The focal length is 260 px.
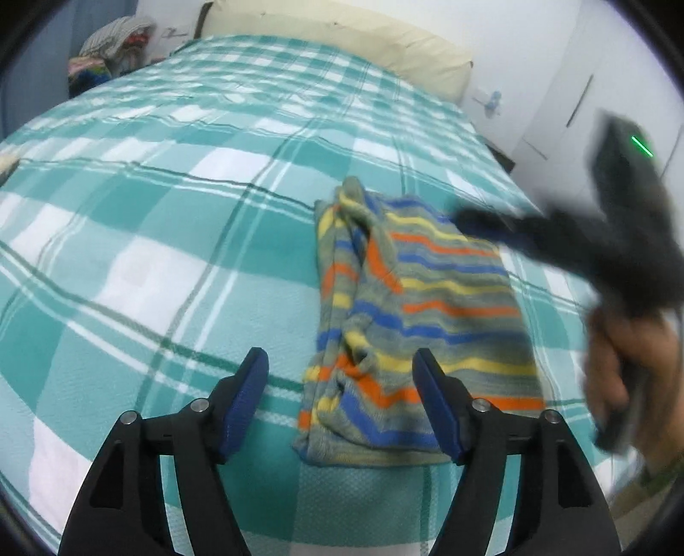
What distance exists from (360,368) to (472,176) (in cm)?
52.4

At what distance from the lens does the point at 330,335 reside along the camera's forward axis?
0.506ft

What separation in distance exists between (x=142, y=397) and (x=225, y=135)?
339 millimetres

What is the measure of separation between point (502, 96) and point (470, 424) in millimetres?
2035

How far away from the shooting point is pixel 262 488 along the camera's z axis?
0.100 meters

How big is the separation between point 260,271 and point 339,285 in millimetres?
59

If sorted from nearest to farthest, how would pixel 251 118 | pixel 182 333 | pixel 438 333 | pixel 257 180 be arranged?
pixel 182 333
pixel 438 333
pixel 257 180
pixel 251 118

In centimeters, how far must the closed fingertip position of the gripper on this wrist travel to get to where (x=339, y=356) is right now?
1.7

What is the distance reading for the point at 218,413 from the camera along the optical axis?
0.232ft

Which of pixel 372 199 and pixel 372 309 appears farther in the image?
pixel 372 199

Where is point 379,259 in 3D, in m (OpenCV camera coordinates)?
(0.030, -0.017, 0.191)

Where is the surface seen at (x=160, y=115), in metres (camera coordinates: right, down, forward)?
(-0.320, -0.299, 0.317)

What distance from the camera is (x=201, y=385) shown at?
125 mm

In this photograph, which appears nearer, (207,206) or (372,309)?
(372,309)

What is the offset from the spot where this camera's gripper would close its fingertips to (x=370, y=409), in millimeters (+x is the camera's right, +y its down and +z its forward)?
(18, 35, 2)

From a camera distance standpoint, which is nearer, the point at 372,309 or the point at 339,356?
the point at 339,356

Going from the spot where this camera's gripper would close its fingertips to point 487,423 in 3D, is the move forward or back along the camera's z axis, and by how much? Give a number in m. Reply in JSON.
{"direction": "back", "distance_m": 0.067}

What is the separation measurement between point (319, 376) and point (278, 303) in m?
0.060

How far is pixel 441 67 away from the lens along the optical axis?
1020mm

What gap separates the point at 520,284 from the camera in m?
0.277

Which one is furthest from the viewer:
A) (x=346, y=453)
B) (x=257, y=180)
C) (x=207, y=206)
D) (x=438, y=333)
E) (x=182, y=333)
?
(x=257, y=180)

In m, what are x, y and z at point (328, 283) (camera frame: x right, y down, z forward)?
(-0.007, 0.001, 0.184)

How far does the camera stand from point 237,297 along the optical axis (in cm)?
16.8

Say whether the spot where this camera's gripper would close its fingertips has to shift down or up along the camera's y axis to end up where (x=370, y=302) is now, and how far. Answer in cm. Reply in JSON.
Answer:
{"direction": "up", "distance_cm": 2.2}

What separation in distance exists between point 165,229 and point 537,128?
2112mm

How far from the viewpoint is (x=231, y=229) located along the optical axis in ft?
0.659

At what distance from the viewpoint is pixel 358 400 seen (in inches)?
5.20
